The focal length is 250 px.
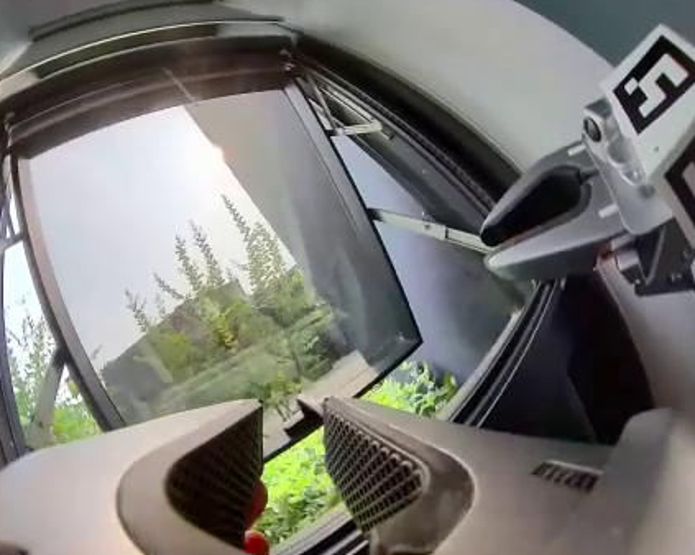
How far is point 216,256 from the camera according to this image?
0.426 meters

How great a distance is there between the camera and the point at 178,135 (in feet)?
1.304

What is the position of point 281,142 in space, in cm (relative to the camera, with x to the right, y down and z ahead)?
(-14.8, -32.6, 53.5)

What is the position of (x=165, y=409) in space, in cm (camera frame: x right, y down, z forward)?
(-31.8, 24.4, 34.0)

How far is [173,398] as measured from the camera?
35.1 cm

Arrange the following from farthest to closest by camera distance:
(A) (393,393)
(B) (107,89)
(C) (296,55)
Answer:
(A) (393,393)
(C) (296,55)
(B) (107,89)

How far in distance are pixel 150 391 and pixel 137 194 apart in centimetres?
36.8

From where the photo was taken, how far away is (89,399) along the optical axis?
0.246 meters

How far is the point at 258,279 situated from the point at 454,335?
21.43 inches

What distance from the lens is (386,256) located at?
598 mm

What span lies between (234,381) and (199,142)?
0.500 metres

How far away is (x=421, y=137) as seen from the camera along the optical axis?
39.6 centimetres

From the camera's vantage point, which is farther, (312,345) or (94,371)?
(312,345)

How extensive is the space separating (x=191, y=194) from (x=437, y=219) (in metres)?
0.492

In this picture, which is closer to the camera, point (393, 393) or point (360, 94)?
point (360, 94)

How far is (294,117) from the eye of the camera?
0.564 meters

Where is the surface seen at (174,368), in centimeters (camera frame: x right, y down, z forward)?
(-30.2, 16.7, 36.1)

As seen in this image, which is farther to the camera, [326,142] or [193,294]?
[326,142]

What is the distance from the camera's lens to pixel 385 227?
676 millimetres

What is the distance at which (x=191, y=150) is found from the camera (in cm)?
41.2

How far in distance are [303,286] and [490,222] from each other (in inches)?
15.80

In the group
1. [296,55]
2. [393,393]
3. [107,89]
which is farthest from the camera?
[393,393]

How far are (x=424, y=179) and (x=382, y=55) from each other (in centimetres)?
27.4
